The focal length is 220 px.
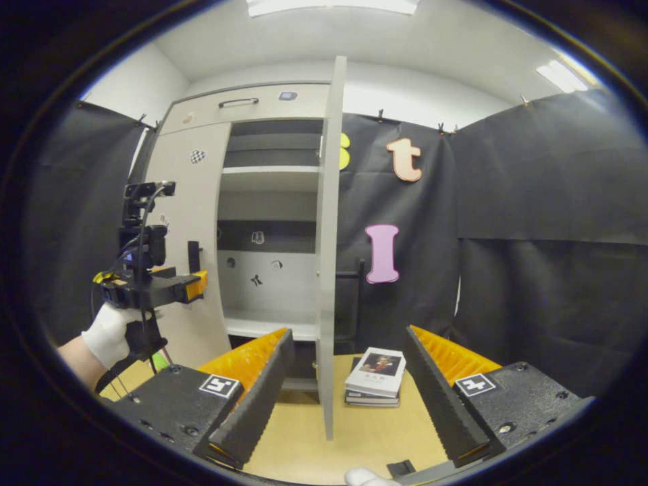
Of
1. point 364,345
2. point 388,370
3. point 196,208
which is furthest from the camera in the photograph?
point 364,345

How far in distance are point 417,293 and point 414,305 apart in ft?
0.253

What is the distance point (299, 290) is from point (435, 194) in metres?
0.874

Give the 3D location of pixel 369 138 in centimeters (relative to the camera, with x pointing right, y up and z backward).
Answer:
(23.1, 64.3, -101.8)

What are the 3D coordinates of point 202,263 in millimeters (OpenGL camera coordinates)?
(-285, -52, -448)

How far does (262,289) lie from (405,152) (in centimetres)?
102.2

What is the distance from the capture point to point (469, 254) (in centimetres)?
93.2

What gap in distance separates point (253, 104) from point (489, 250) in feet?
3.732

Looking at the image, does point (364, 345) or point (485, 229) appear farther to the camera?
point (364, 345)

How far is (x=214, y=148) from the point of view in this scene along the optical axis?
437 mm

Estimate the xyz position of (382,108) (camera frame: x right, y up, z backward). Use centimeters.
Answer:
(32.8, 93.4, -103.9)

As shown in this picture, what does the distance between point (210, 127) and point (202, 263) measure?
395mm

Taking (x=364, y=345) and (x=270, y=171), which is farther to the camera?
(x=364, y=345)

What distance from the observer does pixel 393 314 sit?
39.97 inches

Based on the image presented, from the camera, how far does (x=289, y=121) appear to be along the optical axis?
468 millimetres

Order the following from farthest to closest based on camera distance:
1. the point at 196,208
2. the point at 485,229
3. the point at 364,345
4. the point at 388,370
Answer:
1. the point at 364,345
2. the point at 485,229
3. the point at 388,370
4. the point at 196,208

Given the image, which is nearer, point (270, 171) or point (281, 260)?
point (270, 171)

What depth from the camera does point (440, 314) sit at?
1.009m

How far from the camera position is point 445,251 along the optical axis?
3.277 ft

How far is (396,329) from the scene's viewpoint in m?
1.018

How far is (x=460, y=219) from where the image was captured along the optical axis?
38.86 inches

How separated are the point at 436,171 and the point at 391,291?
775 millimetres

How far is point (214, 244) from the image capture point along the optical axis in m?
0.451
